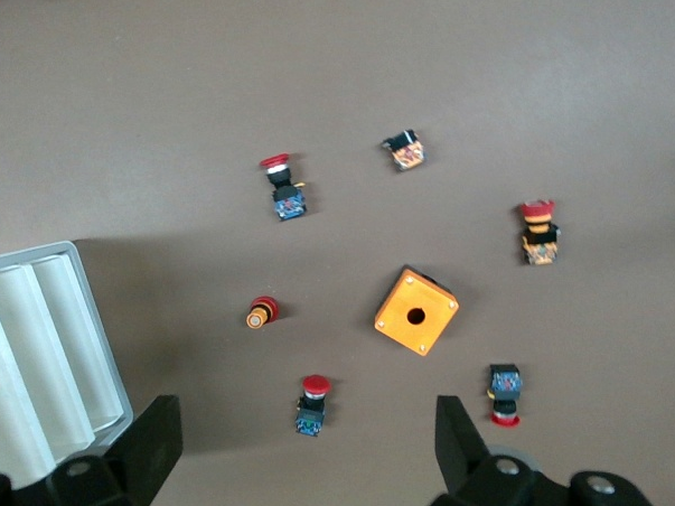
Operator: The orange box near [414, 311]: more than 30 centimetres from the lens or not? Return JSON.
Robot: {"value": true}
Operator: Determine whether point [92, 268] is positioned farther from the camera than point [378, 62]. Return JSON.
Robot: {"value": true}
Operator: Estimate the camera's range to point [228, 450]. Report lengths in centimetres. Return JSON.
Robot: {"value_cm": 64.6}
